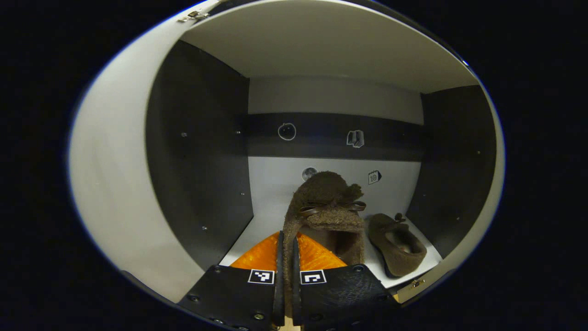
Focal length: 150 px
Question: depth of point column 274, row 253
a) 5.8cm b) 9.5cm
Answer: b)

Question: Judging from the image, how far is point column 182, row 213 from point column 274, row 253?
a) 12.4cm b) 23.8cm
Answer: a)

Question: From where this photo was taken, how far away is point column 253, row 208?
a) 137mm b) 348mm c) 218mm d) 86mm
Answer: b)

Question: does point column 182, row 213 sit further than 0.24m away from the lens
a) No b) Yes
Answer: a)

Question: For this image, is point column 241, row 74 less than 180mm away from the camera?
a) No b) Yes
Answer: a)

